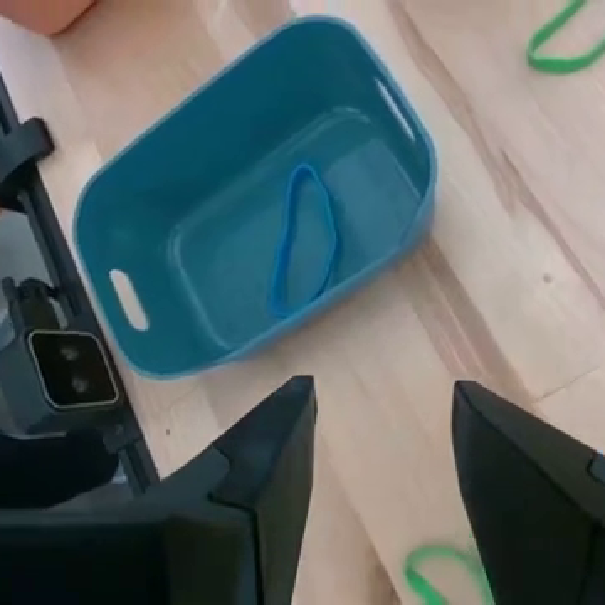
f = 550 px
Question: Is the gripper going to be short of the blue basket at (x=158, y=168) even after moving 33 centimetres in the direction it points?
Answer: no

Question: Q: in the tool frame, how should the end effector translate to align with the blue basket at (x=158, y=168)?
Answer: left 9 centimetres, up 3 centimetres

